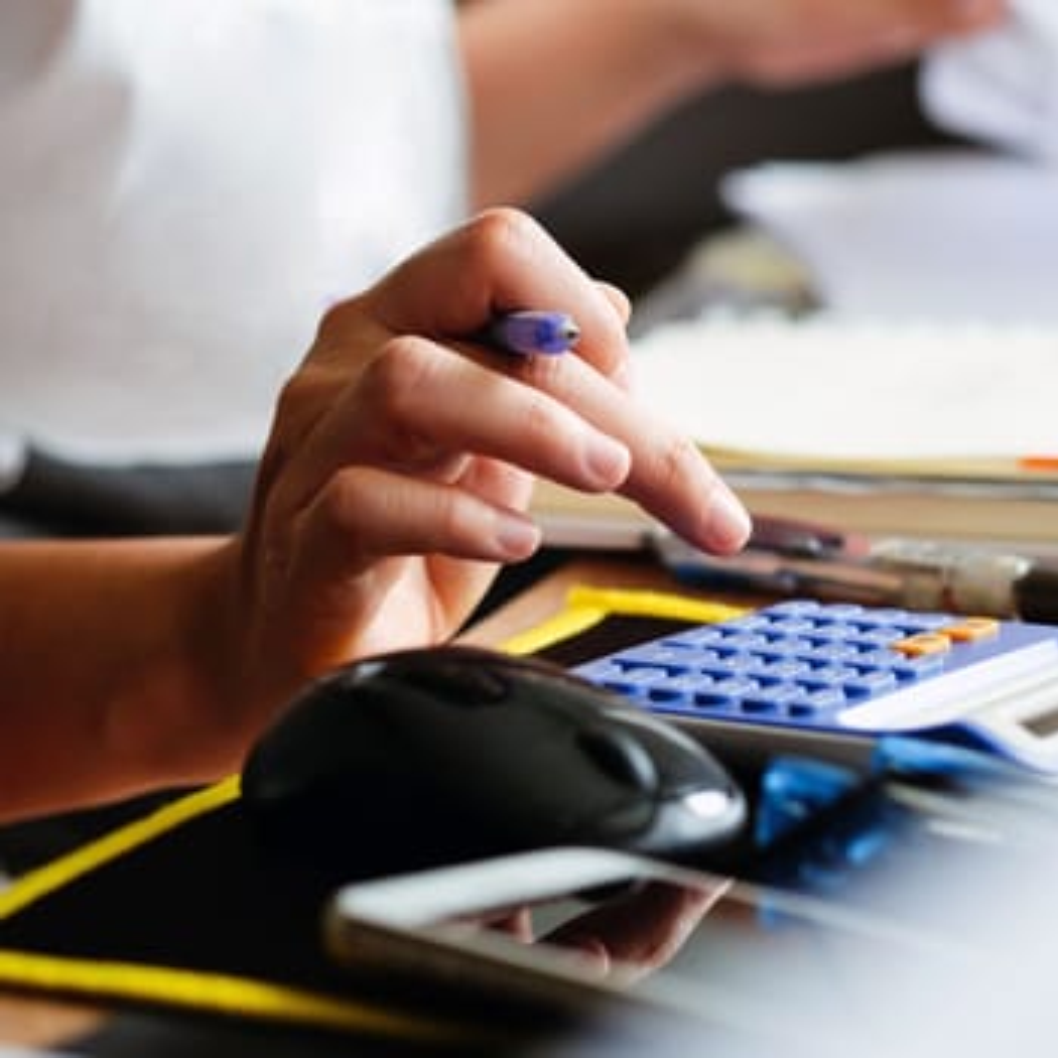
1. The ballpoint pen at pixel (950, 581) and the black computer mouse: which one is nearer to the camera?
The black computer mouse.
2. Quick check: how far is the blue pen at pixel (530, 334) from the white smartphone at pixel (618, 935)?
0.173 m.
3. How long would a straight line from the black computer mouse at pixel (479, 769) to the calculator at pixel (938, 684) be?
0.109 m.
